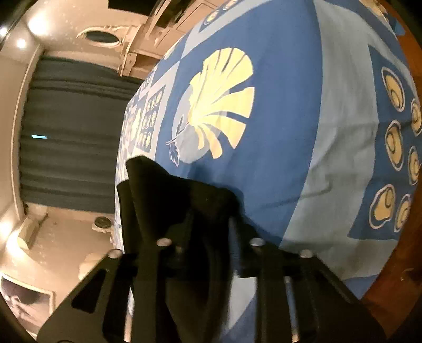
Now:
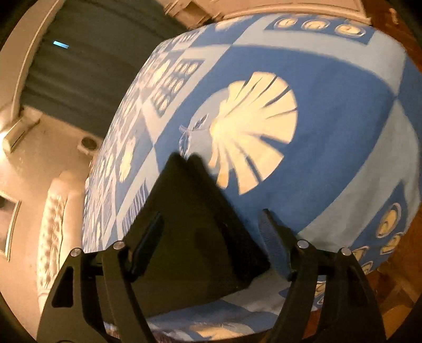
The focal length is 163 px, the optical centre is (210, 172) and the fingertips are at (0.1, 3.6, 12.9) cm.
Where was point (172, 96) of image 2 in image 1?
[152, 129]
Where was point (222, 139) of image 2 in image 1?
[201, 120]
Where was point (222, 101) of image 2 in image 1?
[189, 97]
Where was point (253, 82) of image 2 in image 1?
[206, 66]
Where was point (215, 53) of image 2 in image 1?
[171, 74]
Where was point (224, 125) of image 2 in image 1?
[198, 110]
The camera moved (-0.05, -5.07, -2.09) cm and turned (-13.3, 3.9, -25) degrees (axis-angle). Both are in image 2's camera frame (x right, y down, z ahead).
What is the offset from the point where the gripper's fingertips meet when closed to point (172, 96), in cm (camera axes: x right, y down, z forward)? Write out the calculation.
In image 1: (152, 129)
Lens distortion: significant, but it mostly cancels in the depth
Without the rotation = (152, 129) rotated by (13.3, -3.9, 25) degrees = (168, 57)
Disparity in y = 57 − 96 = -39 px
Pixels from centre = 57 − 172 = -115 px
Depth = (focal length × move down − pixels from centre × move ahead) ÷ disparity = (163 × (-5.07) − (-115) × (-2.09)) ÷ (-39) = (-826.41 − 240.35) ÷ (-39) = -1066.76 ÷ (-39) = 27.4 cm
Right of the camera ≈ -7.1 cm
Down from the camera ≈ -14.1 cm
From the fingertips = (right, down, depth) − fingertips = (-7.1, -14.1, 27.4) − (0.1, 3.6, 12.9) = (-7.2, -17.7, 14.5) cm
Would closing now pinch that exact spot? no
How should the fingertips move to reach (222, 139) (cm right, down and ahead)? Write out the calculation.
In image 1: (201, 120)
Lens distortion: small
Without the rotation = (201, 120) rotated by (13.3, -3.9, 25) degrees = (223, 74)
Disparity in y = 74 − 139 = -65 px
Pixels from centre = 74 − 172 = -98 px
Depth = (focal length × move down − pixels from centre × move ahead) ÷ disparity = (163 × (-5.07) − (-98) × (-2.09)) ÷ (-65) = (-826.41 − 204.82) ÷ (-65) = -1031.23 ÷ (-65) = 15.9 cm
Right of the camera = (x − centre x) × depth ÷ focal length = (222 − 210) × 15.9 ÷ 163 = 1.2 cm
Down from the camera = (y − centre y) × depth ÷ focal length = (139 − 172) × 15.9 ÷ 163 = -3.2 cm
From the fingertips = (right, down, depth) − fingertips = (1.2, -3.2, 15.9) − (0.1, 3.6, 12.9) = (1.1, -6.8, 3.0) cm
Would closing now pinch that exact spot? no
